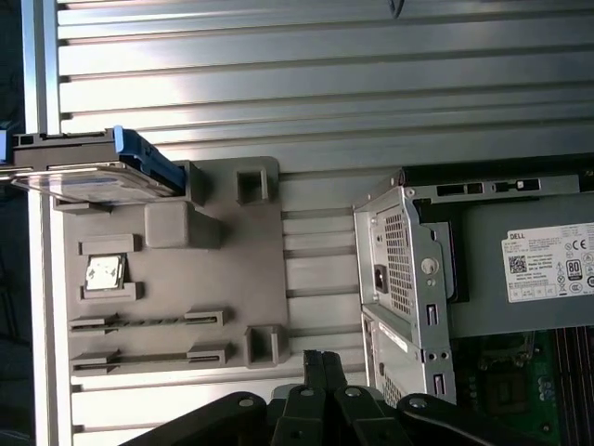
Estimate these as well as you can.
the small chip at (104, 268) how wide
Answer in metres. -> About 0.036 m
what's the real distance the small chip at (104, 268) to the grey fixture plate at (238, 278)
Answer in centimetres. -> About 13.0 cm
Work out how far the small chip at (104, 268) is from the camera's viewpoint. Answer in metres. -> About 0.355 m
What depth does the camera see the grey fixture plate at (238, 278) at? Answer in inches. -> About 14.4 in
